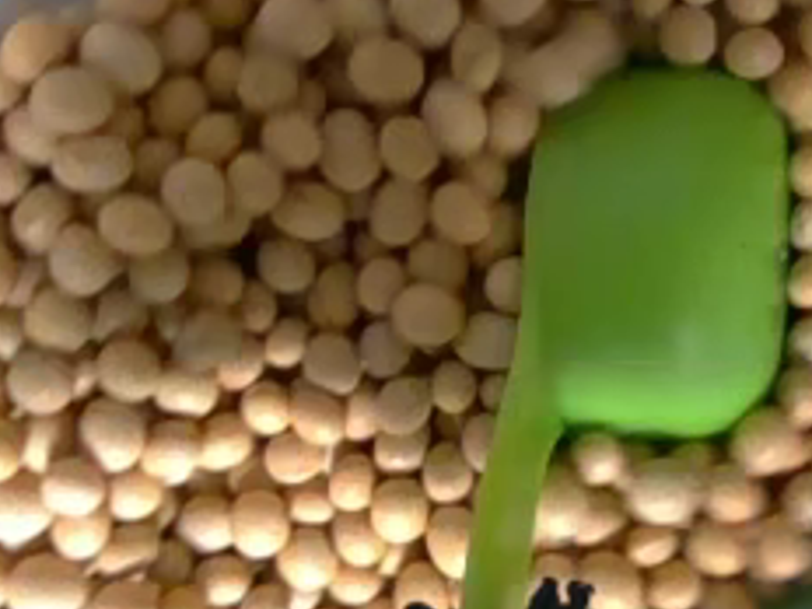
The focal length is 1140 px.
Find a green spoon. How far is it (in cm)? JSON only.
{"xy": [652, 264], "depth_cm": 11.1}
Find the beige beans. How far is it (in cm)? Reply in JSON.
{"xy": [222, 320], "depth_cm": 11.7}
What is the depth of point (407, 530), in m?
0.123
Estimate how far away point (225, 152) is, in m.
0.114
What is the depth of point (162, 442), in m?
0.118
